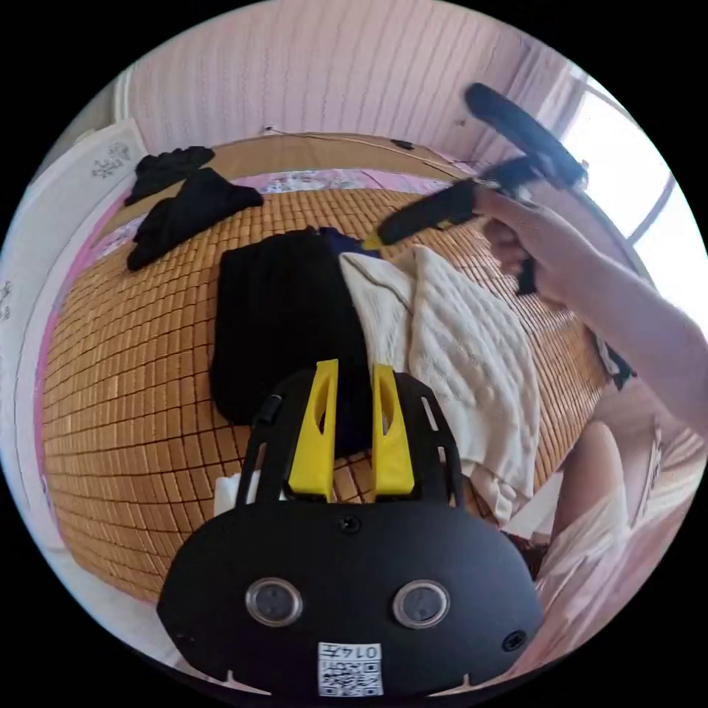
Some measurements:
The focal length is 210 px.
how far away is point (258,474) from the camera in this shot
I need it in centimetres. Close to 6.3 centimetres.
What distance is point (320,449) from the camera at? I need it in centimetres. Point (320,449) sits about 7.1 centimetres away.
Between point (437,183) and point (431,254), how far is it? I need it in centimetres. My estimate is 72.7 centimetres.
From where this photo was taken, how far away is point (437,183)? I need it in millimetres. Looks like 622 millimetres.
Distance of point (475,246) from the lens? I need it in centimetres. Estimated at 44.4 centimetres.
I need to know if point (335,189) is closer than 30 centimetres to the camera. no
